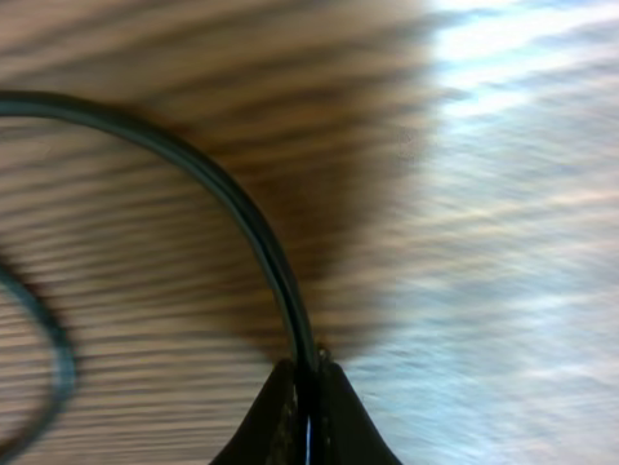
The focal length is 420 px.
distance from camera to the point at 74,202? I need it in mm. 91 mm
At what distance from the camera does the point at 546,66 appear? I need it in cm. 7.1 cm
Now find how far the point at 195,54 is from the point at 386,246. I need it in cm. 5.2 cm
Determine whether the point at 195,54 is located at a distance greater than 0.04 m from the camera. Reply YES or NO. YES
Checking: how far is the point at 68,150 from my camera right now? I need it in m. 0.087 m
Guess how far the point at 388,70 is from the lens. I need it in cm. 7.5 cm
